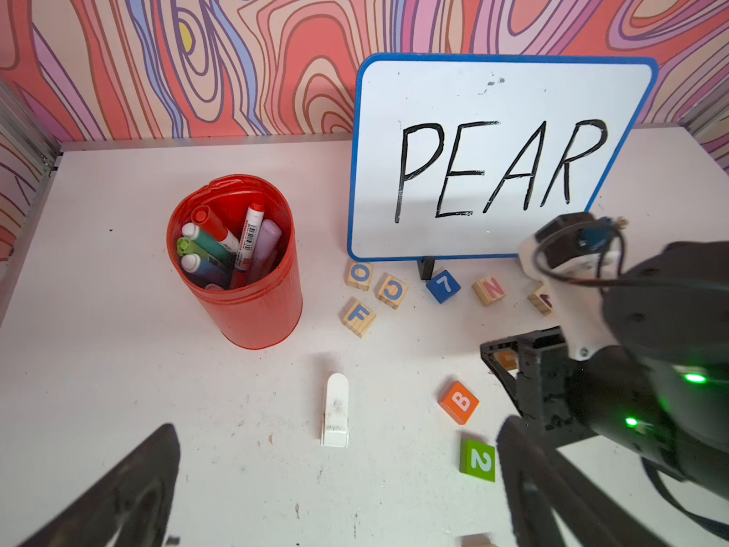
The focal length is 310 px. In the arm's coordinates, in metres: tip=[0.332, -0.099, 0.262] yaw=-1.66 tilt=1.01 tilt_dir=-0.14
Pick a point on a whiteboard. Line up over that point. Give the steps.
Whiteboard: pixel (498, 156)
Going straight down, the gripper lands at: (306, 458)
Offset right in the image ~ 0.199 m
Offset up in the image ~ 0.267 m
Image right, in the arm's axes = (cos(yaw), sin(yaw)) = (cos(-1.66), sin(-1.66)) = (-0.089, -0.996)
Image up, in the arm's axes = (-sin(yaw), cos(yaw)) = (0.996, -0.089)
Move = offset right * image right + offset up * image up = 0.199 * (-0.089, -0.996) + 0.267 * (0.996, -0.089) = (0.248, -0.222) m
Target = tip + move = (0.332, -0.099) + (0.248, -0.222) = (0.580, -0.321) m
Length of the move = sqrt(0.248**2 + (-0.222)**2) = 0.333 m
Lined up to begin with (within 0.02 m)? 0.333 >= 0.02, so no
